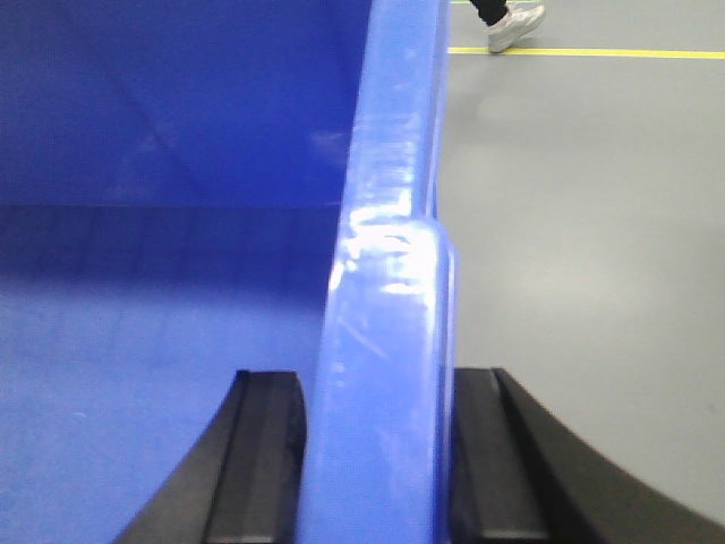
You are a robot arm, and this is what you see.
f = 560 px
i need the depth for the blue bin near x=170, y=226
32.4 cm.

i need the depth for the spot at pixel x=685, y=204
157.3 cm.

i need the depth for the spot at pixel x=504, y=498
8.1 cm.

i need the depth for the spot at pixel x=523, y=468
8.6 cm.

